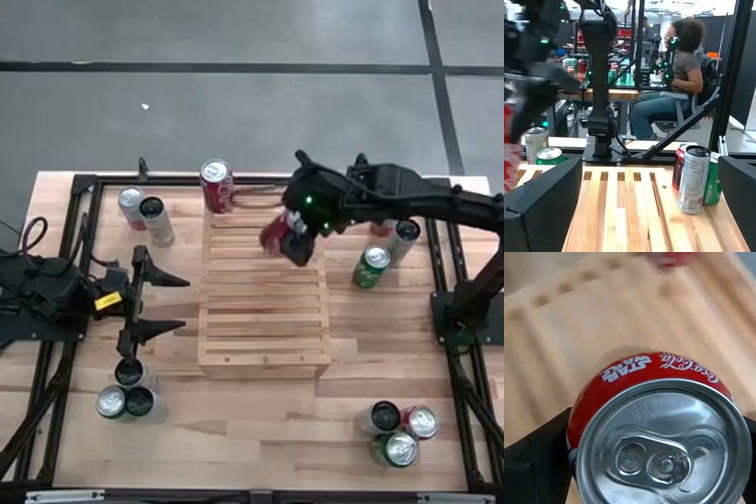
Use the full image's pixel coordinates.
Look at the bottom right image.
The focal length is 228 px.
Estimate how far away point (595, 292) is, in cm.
22.7
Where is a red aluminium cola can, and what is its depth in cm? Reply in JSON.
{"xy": [660, 437], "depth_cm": 6.9}
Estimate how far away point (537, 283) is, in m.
0.231
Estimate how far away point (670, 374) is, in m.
0.070
